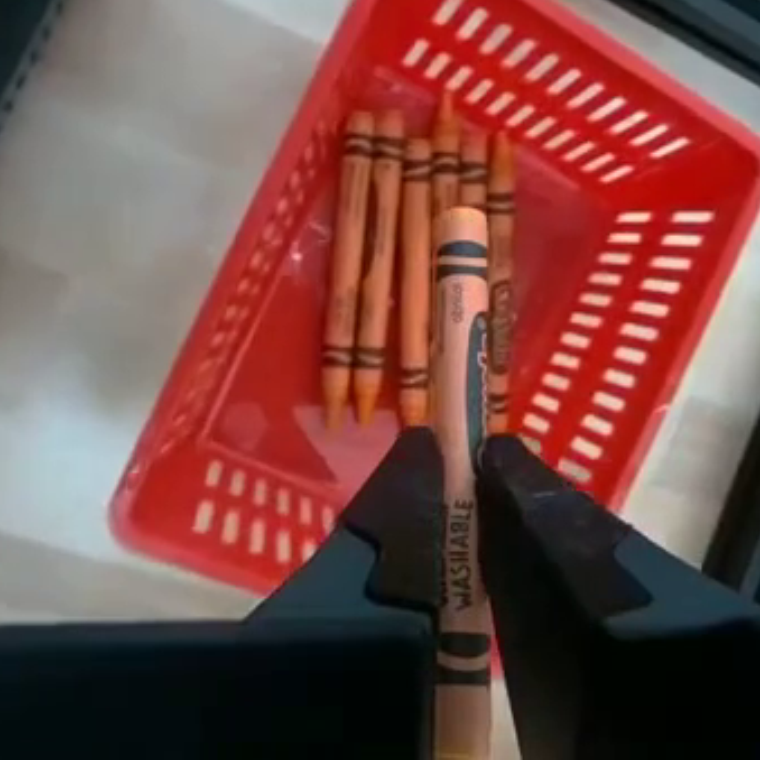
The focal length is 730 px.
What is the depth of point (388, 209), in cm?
21.2
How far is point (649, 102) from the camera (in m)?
0.187
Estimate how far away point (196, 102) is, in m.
0.208
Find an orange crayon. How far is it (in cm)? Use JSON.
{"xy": [337, 355], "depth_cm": 21.2}
